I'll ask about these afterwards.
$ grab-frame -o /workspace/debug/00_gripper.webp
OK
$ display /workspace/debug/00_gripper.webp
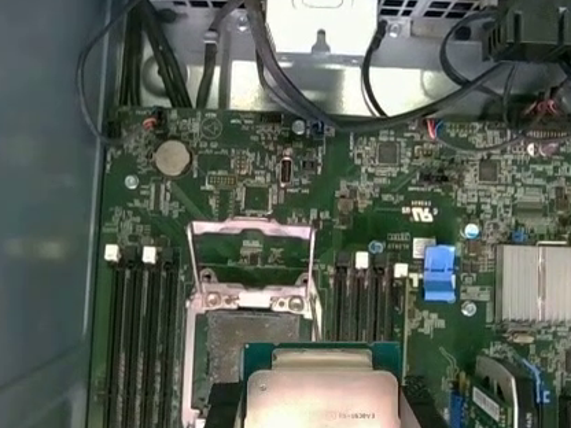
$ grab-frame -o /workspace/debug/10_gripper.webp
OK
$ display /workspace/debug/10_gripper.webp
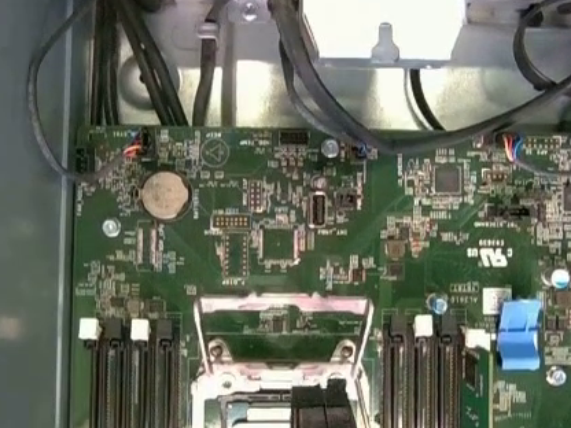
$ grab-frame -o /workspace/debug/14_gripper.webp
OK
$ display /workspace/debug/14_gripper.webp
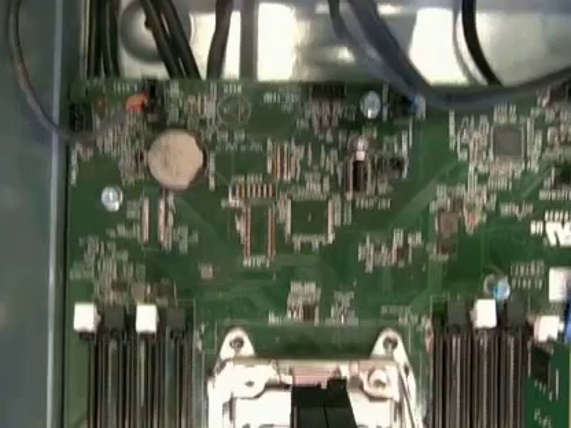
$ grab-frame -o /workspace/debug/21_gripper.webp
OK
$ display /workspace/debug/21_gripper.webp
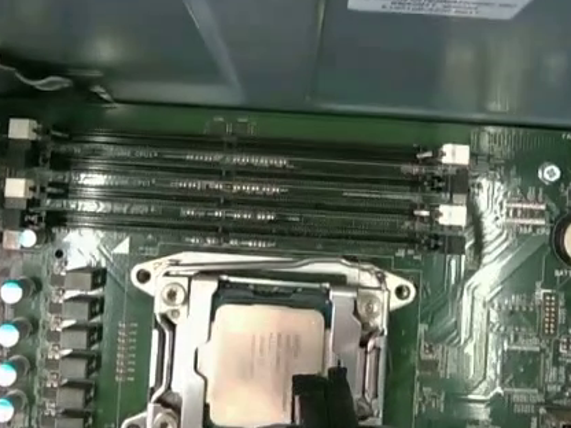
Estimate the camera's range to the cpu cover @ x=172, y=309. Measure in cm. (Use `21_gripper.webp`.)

19.6 cm

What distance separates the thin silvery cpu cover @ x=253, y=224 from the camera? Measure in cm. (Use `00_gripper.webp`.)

30.5 cm

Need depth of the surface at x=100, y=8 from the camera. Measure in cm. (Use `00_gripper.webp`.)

29.8 cm

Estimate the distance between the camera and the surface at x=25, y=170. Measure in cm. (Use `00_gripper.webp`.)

22.0 cm

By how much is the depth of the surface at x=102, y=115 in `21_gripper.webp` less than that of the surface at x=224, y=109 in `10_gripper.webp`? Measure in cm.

5.4 cm

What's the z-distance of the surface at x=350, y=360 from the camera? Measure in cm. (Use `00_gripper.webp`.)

15.9 cm

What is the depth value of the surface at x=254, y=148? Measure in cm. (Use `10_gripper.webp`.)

23.7 cm

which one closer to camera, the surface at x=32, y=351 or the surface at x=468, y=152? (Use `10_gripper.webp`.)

the surface at x=32, y=351

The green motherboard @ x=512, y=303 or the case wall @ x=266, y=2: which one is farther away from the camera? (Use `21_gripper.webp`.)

the green motherboard

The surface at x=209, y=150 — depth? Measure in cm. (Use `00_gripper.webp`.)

31.3 cm

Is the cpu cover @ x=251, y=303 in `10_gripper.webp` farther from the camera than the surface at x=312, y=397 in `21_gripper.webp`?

yes

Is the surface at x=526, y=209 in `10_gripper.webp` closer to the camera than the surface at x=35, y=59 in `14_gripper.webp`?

no

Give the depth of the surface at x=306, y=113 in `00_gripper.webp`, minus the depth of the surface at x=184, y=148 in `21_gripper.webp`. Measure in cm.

7.9 cm

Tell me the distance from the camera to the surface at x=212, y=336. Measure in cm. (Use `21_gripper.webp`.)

19.4 cm

